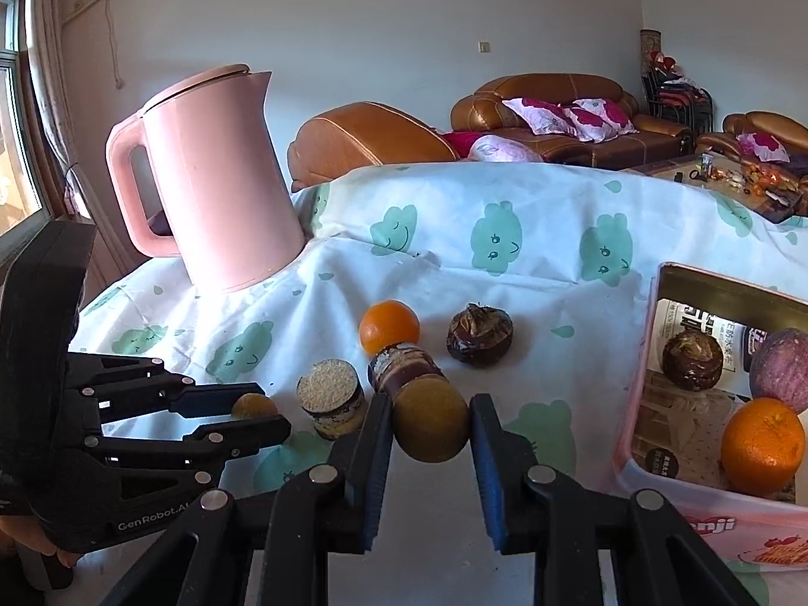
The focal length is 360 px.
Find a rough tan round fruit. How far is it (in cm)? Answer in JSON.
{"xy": [431, 414], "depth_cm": 10.7}
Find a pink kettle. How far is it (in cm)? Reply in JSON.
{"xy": [201, 131], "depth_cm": 24.6}
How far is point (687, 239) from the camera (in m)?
0.223
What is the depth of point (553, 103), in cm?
228.4
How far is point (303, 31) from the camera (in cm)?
163.1
